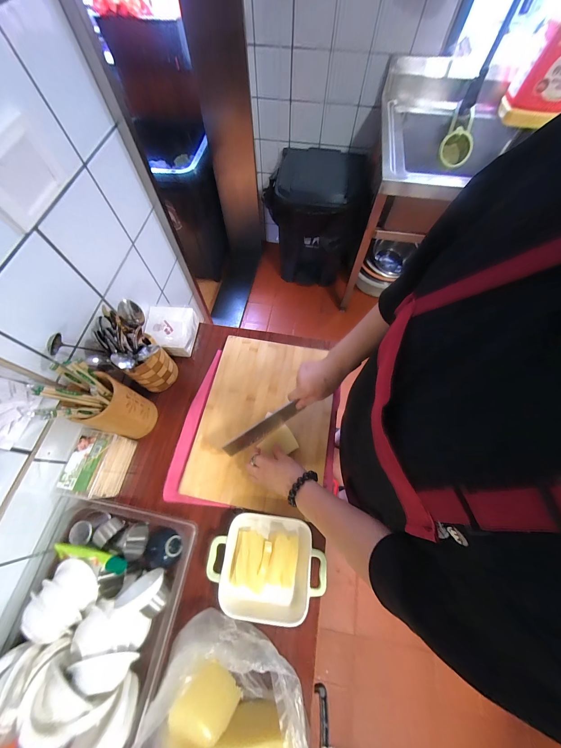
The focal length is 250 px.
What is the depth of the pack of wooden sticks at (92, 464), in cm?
49.5
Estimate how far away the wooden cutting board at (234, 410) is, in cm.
57.1
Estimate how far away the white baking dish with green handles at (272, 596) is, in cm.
45.7
